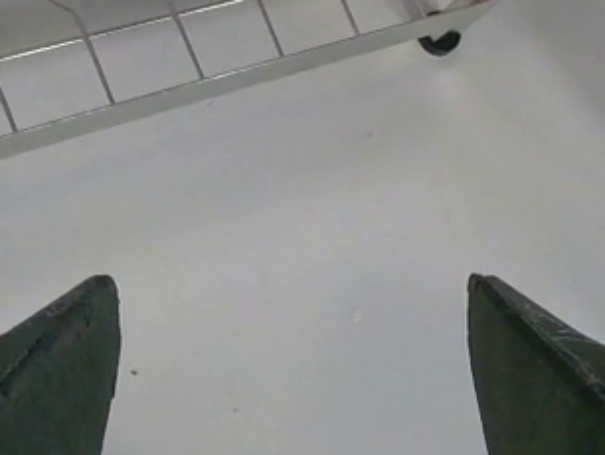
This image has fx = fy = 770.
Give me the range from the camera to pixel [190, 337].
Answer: It's 348 millimetres away.
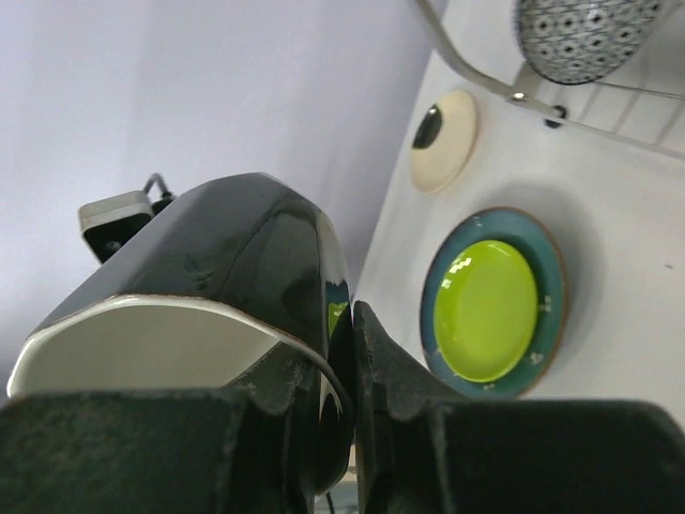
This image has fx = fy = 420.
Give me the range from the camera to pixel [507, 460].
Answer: It's 31 millimetres away.
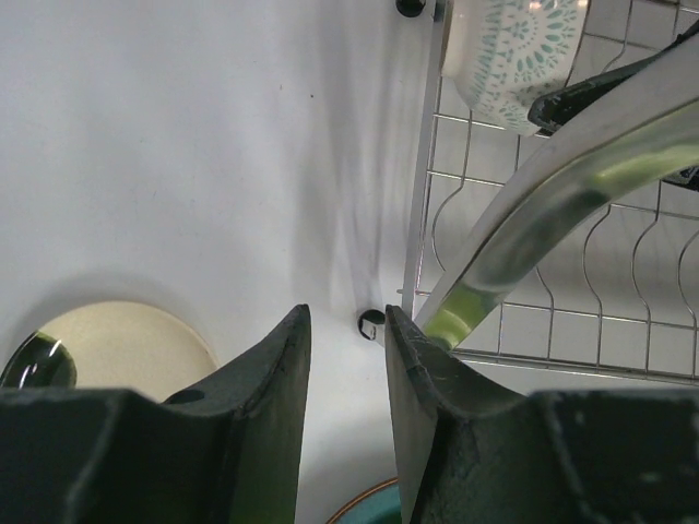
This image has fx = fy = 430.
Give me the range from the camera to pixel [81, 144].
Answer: It's 314 millimetres away.
